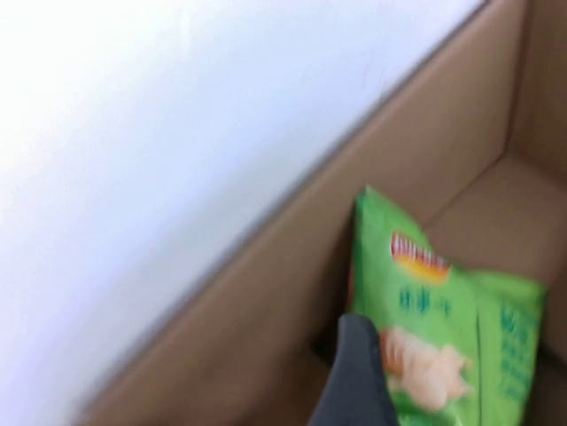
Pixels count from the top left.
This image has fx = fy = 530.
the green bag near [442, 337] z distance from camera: 26.6 cm
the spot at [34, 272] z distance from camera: 20.3 cm
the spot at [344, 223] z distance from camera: 30.4 cm
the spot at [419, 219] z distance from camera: 37.5 cm
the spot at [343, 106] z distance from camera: 26.7 cm
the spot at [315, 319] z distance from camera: 35.1 cm
